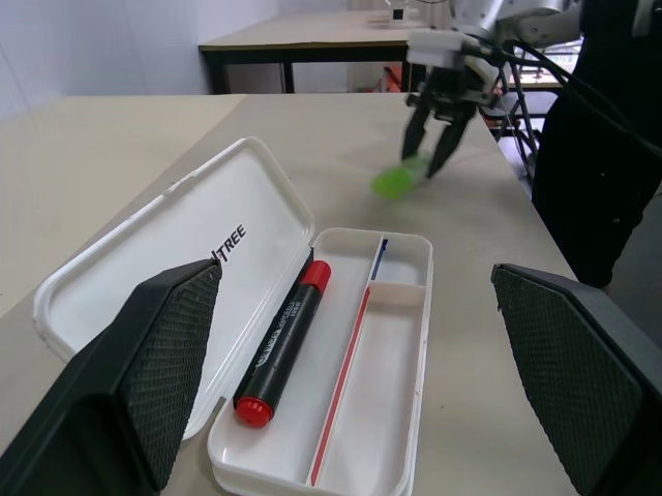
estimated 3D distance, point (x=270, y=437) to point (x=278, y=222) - 15 cm.
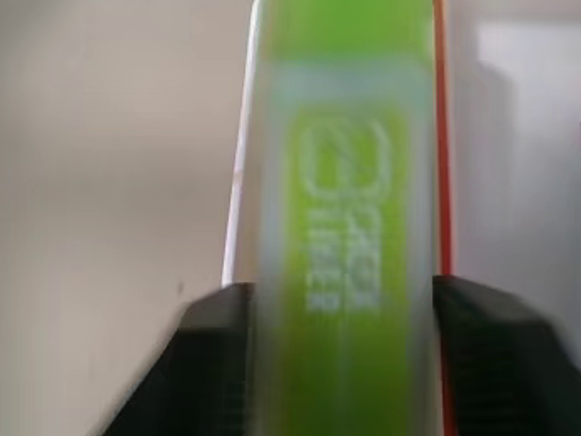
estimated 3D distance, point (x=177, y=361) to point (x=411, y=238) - 4 cm.
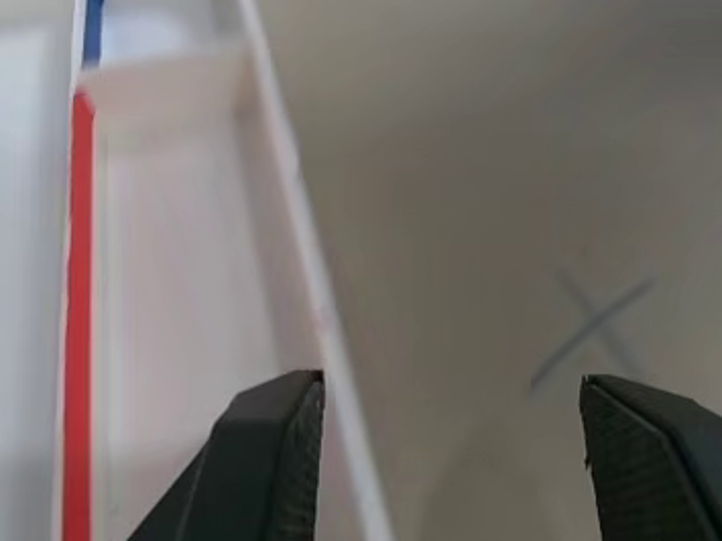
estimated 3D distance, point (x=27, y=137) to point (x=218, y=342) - 8 cm.
